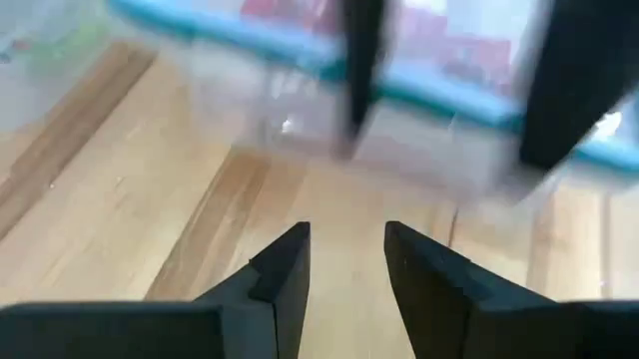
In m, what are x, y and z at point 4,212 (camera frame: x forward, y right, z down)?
(0.151, -0.149, 0.014)

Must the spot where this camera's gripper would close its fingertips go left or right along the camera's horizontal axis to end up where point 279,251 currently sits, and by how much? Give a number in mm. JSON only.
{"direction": "left", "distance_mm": 21}

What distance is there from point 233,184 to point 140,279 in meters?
0.061

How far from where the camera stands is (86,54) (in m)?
0.189

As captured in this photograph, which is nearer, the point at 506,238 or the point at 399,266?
the point at 399,266

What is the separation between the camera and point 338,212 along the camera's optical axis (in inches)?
6.78

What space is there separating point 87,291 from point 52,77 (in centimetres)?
12.5

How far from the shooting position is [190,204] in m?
0.163

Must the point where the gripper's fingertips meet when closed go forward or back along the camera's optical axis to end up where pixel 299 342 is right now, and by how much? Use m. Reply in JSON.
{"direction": "back", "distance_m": 0.026}

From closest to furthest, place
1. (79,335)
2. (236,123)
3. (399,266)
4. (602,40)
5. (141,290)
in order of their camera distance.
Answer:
1. (79,335)
2. (602,40)
3. (399,266)
4. (141,290)
5. (236,123)

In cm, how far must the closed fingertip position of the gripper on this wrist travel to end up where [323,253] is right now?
5.6

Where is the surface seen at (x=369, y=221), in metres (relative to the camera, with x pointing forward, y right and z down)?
(0.172, 0.025, 0.021)

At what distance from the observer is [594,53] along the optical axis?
70mm

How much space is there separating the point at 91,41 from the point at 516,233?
10.81 inches

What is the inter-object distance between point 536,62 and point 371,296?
0.398 ft

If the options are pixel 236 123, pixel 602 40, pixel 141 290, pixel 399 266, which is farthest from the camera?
pixel 236 123

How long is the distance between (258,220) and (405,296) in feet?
0.314

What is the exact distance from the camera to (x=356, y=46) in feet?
0.239

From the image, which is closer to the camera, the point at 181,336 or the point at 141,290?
the point at 181,336

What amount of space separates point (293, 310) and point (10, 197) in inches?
6.51

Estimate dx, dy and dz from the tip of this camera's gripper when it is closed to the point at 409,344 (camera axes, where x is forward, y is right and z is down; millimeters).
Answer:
(42, 31, 57)

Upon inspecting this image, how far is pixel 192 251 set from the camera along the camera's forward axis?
15.5cm

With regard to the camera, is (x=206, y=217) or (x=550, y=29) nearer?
(x=550, y=29)

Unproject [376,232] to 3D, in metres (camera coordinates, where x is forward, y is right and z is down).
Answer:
(0.171, 0.029, 0.026)

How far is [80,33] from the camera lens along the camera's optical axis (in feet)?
0.638

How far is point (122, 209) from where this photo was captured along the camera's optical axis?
158mm

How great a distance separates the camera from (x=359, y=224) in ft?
0.561
